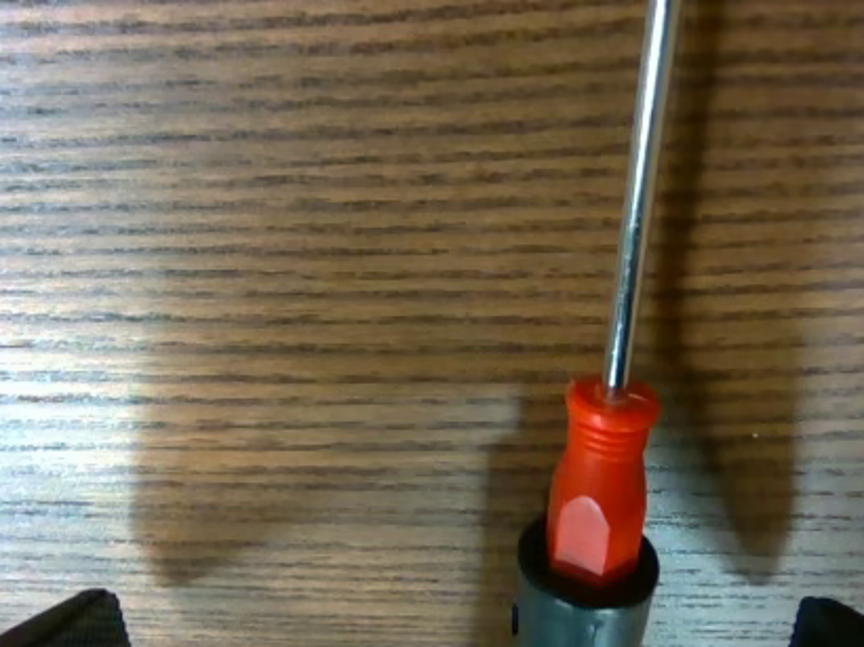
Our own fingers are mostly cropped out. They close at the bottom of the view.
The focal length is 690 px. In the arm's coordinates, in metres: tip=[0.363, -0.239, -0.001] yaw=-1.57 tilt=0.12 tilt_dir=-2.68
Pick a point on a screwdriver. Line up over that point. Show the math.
Screwdriver: at (584, 549)
Where the gripper would land: (455, 577)
Gap right in the picture ≈ 0.014 m
Gap up in the picture ≈ 0.020 m
Picture right, in the arm's axes = (cos(yaw), sin(yaw)) = (cos(-1.57), sin(-1.57)) = (0.001, -1.000)
Picture up, in the arm's axes = (-sin(yaw), cos(yaw)) = (1.000, 0.001)
Move = gap right × picture right + gap up × picture up = 0.014 × (0.001, -1.000) + 0.020 × (1.000, 0.001) = (0.020, -0.014) m
New position = tip + move = (0.363, -0.239) + (0.020, -0.014) = (0.383, -0.253) m
Length of the move = √(0.020² + (-0.014)²) = 0.024 m
Lined up to begin with (within 0.02 m)? 0.024 ≥ 0.02, so no
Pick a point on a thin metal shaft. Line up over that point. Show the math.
Thin metal shaft: at (637, 211)
Where the gripper would land: (455, 577)
Gap right in the picture ≈ 0.019 m
Gap up in the picture ≈ 0.057 m
Picture right, in the arm's axes = (cos(yaw), sin(yaw)) = (cos(-1.57), sin(-1.57)) = (0.001, -1.000)
Picture up, in the arm's axes = (-sin(yaw), cos(yaw)) = (1.000, 0.001)
Move = gap right × picture right + gap up × picture up = 0.019 × (0.001, -1.000) + 0.057 × (1.000, 0.001) = (0.057, -0.019) m
New position = tip + move = (0.363, -0.239) + (0.057, -0.019) = (0.420, -0.258) m
Length of the move = √(0.057² + (-0.019)²) = 0.060 m
Lined up to begin with (within 0.02 m)? 0.060 ≥ 0.02, so no
